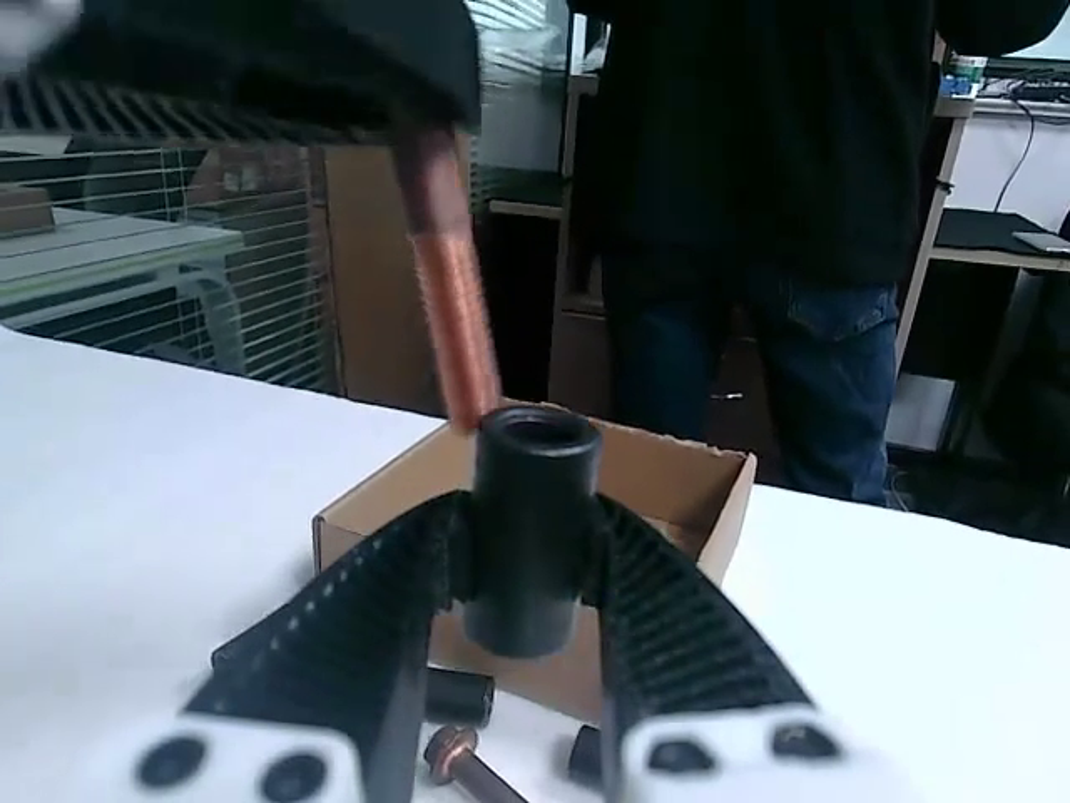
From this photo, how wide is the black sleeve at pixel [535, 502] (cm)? 2.0
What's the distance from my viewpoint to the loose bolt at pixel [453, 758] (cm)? 27.2
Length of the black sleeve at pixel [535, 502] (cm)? 4.4
